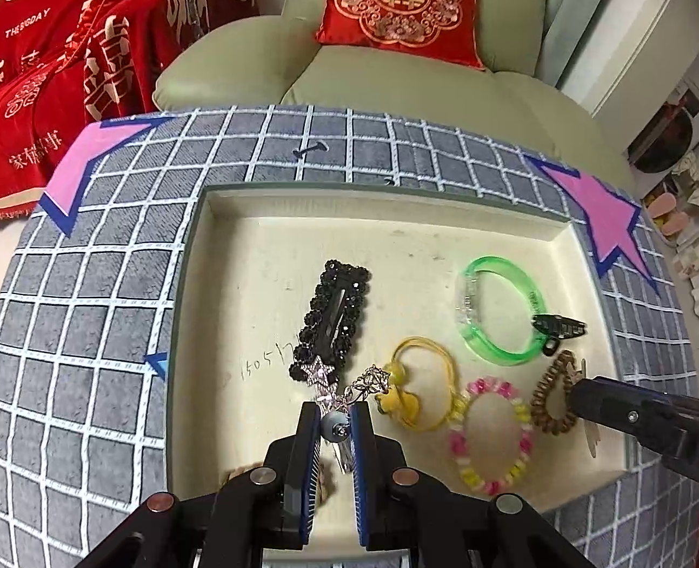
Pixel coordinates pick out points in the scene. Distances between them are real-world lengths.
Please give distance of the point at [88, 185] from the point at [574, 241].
Best guess: 43.5 centimetres.
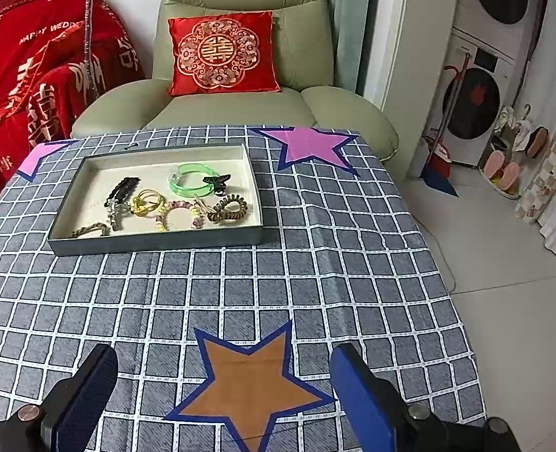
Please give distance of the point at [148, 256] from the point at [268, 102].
Best guess: 80.3 centimetres.
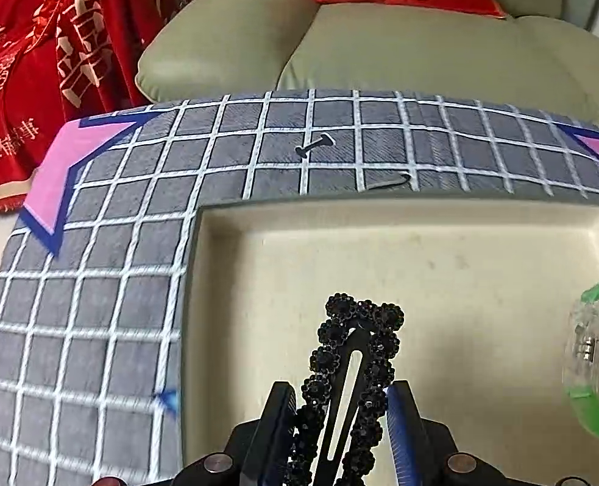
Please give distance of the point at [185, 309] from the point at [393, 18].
Best guess: 68.0 centimetres.
